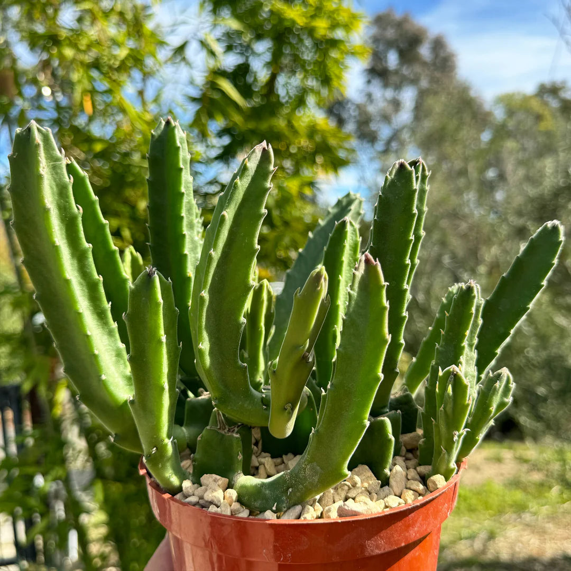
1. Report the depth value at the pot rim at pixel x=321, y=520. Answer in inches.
14.6 inches
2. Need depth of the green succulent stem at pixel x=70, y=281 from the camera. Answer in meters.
0.396 meters
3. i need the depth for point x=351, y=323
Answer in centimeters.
36.1 centimeters
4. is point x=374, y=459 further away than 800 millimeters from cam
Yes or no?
no
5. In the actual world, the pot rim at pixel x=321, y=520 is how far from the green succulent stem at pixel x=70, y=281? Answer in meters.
0.161 meters
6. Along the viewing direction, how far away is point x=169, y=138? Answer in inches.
17.5 inches
